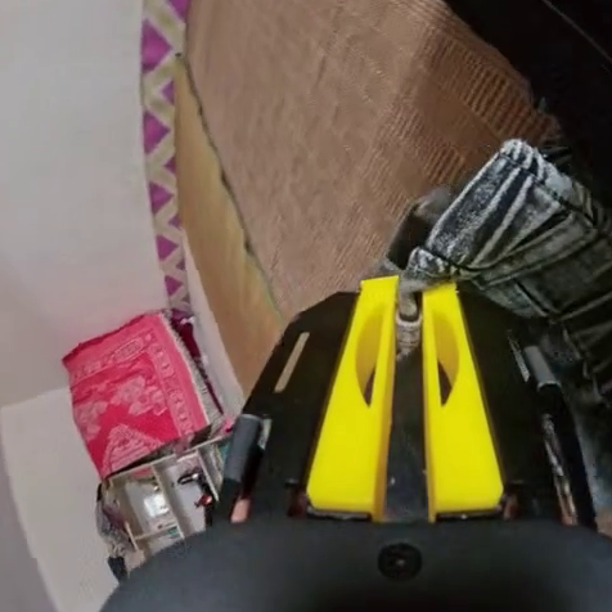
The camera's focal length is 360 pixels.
Question: Give me the depth of the spot at (124,369). [m] Tell me briefly.
Answer: Looking through the camera, the spot at (124,369) is about 2.39 m away.

Question: distance camera the spot at (111,439)
[m] Tell me briefly.
Answer: The distance between the lens and the spot at (111,439) is 2.25 m.

Question: Answer this for the image: the spot at (205,140) closer to the camera than the spot at (117,486)? Reply YES or NO.
Answer: YES

Question: Give the depth of the spot at (196,485) relative to the camera. [m] Tell me briefly.
Answer: The spot at (196,485) has a depth from the camera of 2.50 m.

Question: depth of the spot at (364,91)
[m] Tell me briefly.
Answer: The distance from the camera to the spot at (364,91) is 0.29 m.

Question: Estimate, in the real 3D scene, the distance from the spot at (111,439) to the spot at (117,486). [m] Tell me briefly.
Answer: From the spot at (111,439) to the spot at (117,486) it is 0.42 m.

Question: depth of the spot at (382,130)
[m] Tell me briefly.
Answer: From the lens, the spot at (382,130) is about 0.28 m away.

